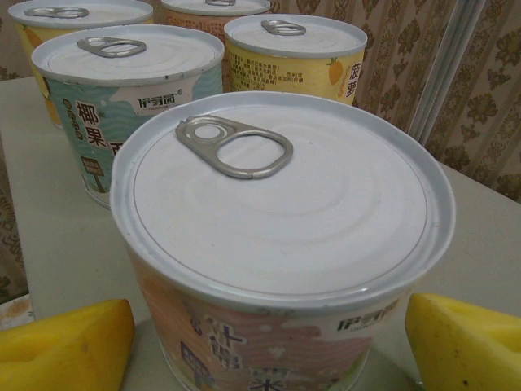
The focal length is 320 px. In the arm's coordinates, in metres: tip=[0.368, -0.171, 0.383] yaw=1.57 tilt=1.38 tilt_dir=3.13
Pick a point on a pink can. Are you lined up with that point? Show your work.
Pink can: at (276, 244)
Spot straight below the gripper: (269, 312)
Gap right in the image ≈ -0.001 m
Gap up in the image ≈ -0.012 m, ignoring height (the point only appears above the landing spot because of the viewpoint)
Image right, in the arm's axes = (cos(yaw), sin(yaw)) = (cos(1.57), sin(1.57)) = (0.001, 1.000)
Image up, in the arm's axes = (-sin(yaw), cos(yaw)) = (-1.000, 0.001)
Move = gap right × image right + gap up × image up = -0.001 × (0.001, 1.000) + (-0.012) × (-1.000, 0.001) = (0.012, -0.001) m
Target = tip + move = (0.368, -0.171) + (0.012, -0.001) = (0.380, -0.172) m
Distance to move = √(0.012² + (-0.001)²) = 0.012 m
Lined up (within 0.02 m)? 0.012 < 0.02, so yes
